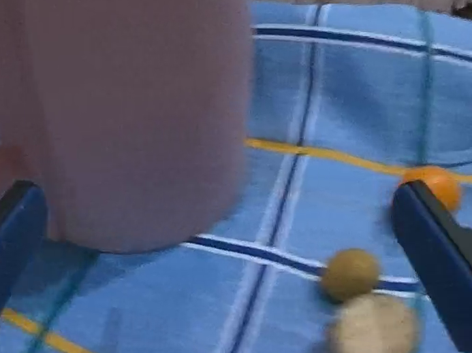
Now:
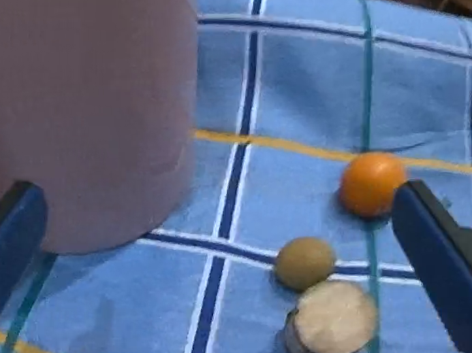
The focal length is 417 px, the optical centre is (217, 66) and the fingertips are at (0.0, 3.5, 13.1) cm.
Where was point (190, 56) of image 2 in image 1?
[243, 64]
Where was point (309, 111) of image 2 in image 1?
[366, 124]
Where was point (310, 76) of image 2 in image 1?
[368, 88]
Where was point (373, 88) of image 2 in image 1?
[431, 101]
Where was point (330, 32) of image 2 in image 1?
[389, 44]
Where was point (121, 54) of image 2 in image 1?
[173, 58]
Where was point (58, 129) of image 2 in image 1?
[107, 128]
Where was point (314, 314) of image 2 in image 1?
[350, 326]
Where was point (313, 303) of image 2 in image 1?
[350, 315]
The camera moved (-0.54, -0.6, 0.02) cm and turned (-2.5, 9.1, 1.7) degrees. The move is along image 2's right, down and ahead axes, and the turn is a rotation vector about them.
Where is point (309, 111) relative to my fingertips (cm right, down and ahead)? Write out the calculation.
Same point in image 1: (366, 124)
Lens distortion: too large to triangulate
Depth ≈ 25.6 cm
Right of the camera ≈ 5.8 cm
Down from the camera ≈ 2.9 cm
Offset = (right, down, depth) − fingertips = (5.8, 2.9, 25.6) − (0.0, 3.5, 13.1) = (5.8, -0.6, 12.5) cm
Would closing now pinch that exact spot? no
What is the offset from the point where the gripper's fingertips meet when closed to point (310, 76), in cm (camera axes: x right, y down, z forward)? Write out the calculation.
Same point in image 1: (368, 88)
Lens distortion: too large to triangulate
Depth ≈ 26.0 cm
Right of the camera = (x − centre x) × depth / focal length = (310 − 217) × 26.0 / 417 = 5.8 cm
Down from the camera = (y − centre y) × depth / focal length = (76 − 66) × 26.0 / 417 = 0.6 cm
Offset = (right, down, depth) − fingertips = (5.8, 0.6, 26.0) − (0.0, 3.5, 13.1) = (5.8, -2.9, 12.9) cm
Would closing now pinch that exact spot? no
